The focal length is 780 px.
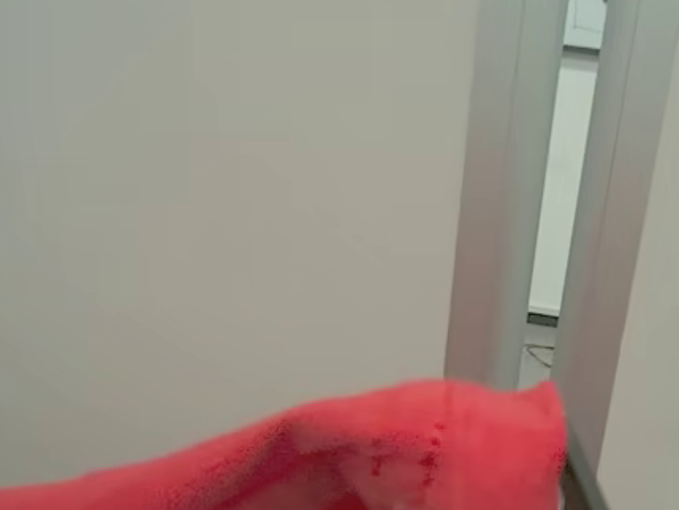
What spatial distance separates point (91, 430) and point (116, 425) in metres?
0.02

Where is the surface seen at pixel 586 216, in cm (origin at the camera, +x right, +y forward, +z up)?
(11.4, 35.4, 1.9)

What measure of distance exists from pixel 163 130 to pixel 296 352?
0.417ft

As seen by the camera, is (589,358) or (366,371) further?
(366,371)

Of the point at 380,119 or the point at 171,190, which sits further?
the point at 171,190

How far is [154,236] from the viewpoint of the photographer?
0.43 metres

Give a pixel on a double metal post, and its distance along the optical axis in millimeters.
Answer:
(510, 84), 354 millimeters

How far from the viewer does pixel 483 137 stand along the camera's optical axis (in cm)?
36.1

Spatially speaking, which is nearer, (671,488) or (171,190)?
(671,488)

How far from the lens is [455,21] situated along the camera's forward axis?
363 mm

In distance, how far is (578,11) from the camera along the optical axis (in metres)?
0.34

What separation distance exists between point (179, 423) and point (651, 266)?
0.27 meters

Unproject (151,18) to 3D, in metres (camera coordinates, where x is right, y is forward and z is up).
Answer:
(-0.086, 0.413, 0.111)

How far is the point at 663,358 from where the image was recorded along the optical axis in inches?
13.78

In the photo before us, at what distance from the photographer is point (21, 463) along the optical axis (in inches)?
18.96

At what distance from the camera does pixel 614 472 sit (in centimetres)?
36.5

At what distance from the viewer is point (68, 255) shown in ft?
1.47

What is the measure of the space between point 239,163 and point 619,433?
0.754ft
